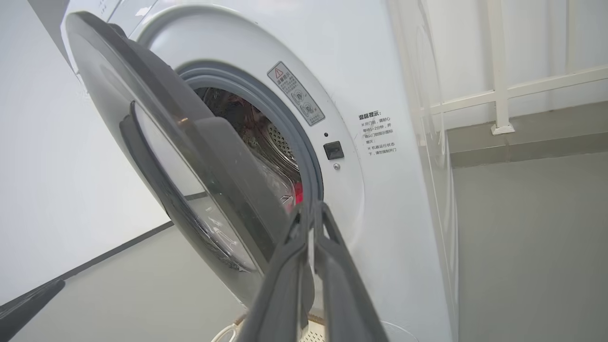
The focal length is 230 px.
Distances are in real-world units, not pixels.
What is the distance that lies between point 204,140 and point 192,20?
235 mm

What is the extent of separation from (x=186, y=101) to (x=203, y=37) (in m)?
0.194

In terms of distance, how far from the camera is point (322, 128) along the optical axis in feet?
0.902

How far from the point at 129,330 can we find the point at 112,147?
957mm

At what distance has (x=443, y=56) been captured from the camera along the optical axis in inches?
29.60

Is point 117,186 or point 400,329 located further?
point 117,186

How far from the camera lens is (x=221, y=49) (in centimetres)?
29.2

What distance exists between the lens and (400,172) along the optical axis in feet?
0.774

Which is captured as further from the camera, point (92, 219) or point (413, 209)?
point (92, 219)

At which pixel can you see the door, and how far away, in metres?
(157, 95), 0.144 metres

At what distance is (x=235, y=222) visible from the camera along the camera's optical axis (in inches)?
5.91

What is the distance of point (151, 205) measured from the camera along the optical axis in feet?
4.568

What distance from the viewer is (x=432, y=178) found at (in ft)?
0.821

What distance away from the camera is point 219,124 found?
0.161 meters

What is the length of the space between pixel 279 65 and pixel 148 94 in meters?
0.156

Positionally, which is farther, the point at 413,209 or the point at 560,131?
the point at 560,131

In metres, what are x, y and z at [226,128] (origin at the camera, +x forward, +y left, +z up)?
(0.163, 0.055, 0.030)

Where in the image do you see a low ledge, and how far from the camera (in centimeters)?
(532,132), 68.7 centimeters

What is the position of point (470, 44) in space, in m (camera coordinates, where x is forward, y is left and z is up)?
(0.705, -0.522, 0.397)
